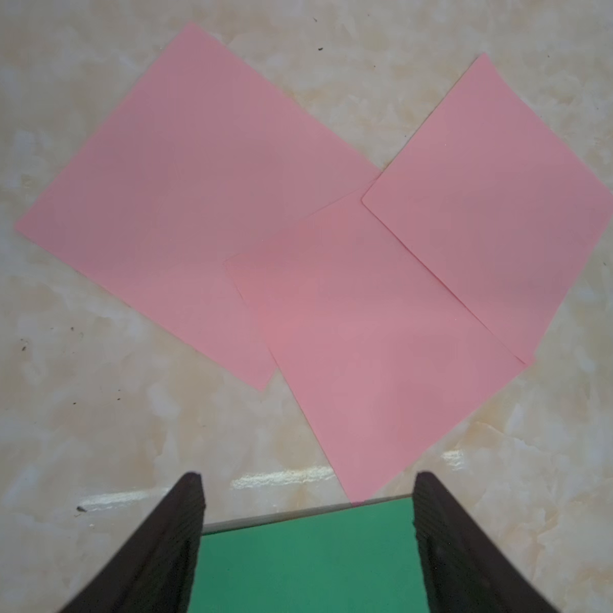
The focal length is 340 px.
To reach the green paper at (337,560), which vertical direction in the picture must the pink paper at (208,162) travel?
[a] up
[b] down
[b] down
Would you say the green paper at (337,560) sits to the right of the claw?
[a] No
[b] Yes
[b] Yes
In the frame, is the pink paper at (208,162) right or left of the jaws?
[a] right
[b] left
[b] left
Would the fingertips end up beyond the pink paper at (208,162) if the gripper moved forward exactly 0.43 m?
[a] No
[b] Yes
[b] Yes
